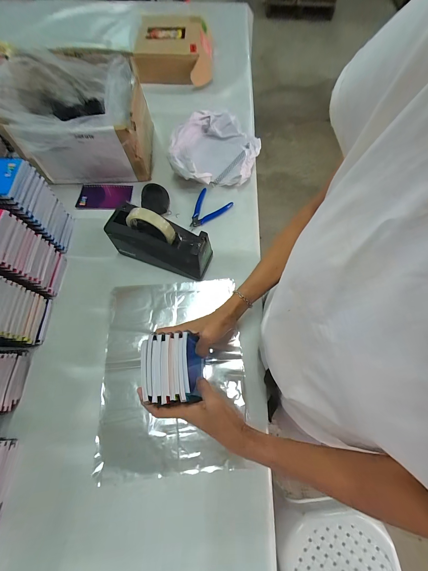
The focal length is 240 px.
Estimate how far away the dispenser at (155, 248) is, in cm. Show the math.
Edges: (107, 221), (211, 261)
True size ≈ 23.0 cm
Size in pixels = √((211 − 107)² + (261 − 221)²) = 111 px
Distance = focal length × true size ÷ size in pixels = 240 × 23.0 ÷ 111 = 49.7 cm
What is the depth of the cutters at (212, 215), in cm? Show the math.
Edges: (190, 226), (233, 202)
True size ≈ 12.2 cm
Size in pixels = √((233 − 190)² + (226 − 202)²) = 49 px
Distance = focal length × true size ÷ size in pixels = 240 × 12.2 ÷ 49 = 59.8 cm
